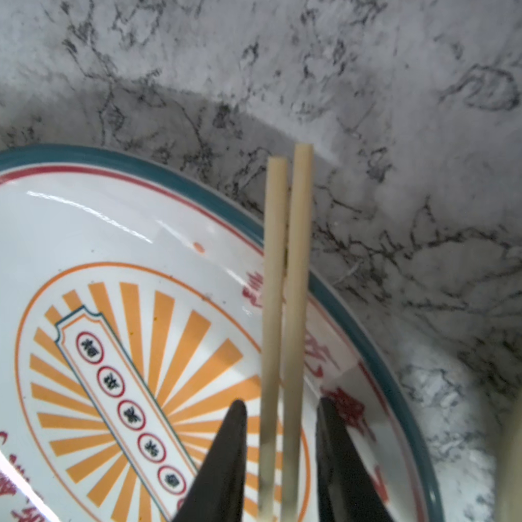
fingertip plane to the orange sunburst located at <164, 316> (centimetres) = 2.4
gripper-frame vertical shift to the orange sunburst located at <164, 316> (centimetres; count down as positive) = -1.4
L/R of the orange sunburst located at <164, 316> w.r.t. gripper = left
